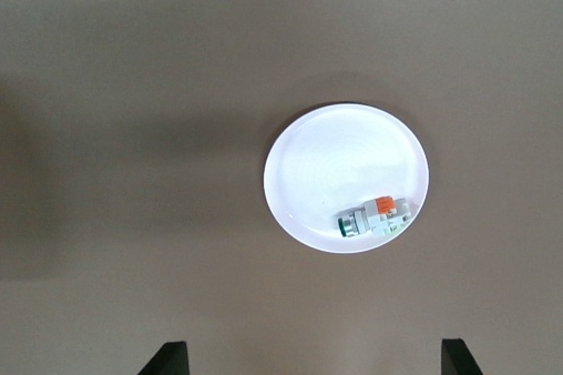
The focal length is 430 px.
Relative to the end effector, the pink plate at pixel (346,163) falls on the right.
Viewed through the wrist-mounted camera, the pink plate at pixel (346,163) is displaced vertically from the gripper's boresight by 2.1in up.
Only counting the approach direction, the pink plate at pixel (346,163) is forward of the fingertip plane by 12.9in.
